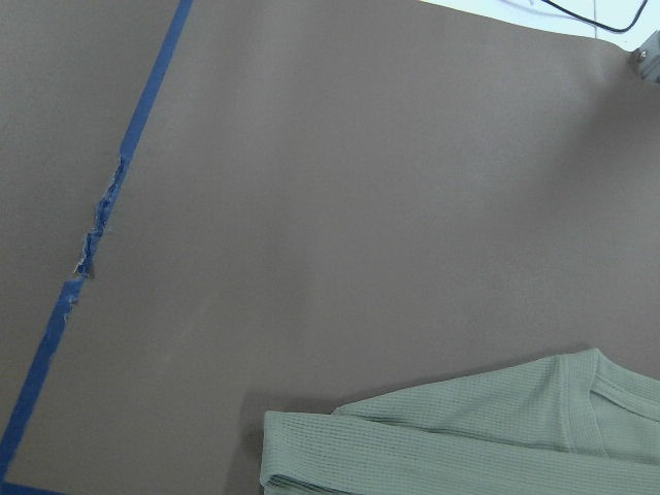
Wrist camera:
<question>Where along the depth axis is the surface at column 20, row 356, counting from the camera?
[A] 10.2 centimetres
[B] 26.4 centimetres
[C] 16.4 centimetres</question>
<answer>B</answer>
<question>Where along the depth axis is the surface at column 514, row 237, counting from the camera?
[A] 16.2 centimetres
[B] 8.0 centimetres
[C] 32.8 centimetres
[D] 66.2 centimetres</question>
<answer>C</answer>
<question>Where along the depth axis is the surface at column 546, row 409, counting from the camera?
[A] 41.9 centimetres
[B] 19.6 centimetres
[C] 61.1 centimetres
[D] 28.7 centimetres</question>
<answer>D</answer>
